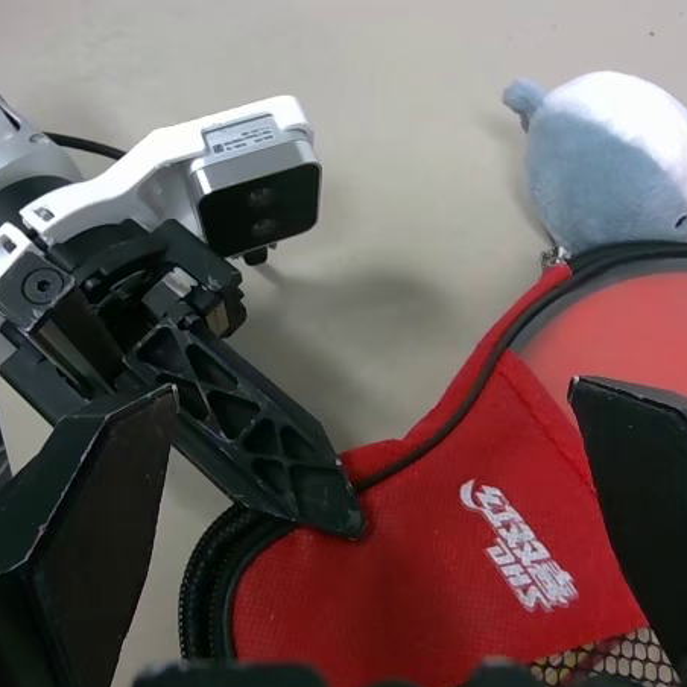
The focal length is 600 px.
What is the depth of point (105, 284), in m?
0.141
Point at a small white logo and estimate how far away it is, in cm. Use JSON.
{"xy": [540, 582], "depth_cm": 15.3}
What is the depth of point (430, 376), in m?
0.217
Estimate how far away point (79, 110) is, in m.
0.307
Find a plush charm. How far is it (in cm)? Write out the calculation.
Position in the image: (623, 164)
Edges: (610, 73), (628, 240)
Apparent size = sqrt((628 - 610)^2 + (240 - 73)^2) = 168 px
Real size: about 6.2 cm
Depth = focal length * real size / apparent size = 600 * 6.2 / 168 = 22.1 cm
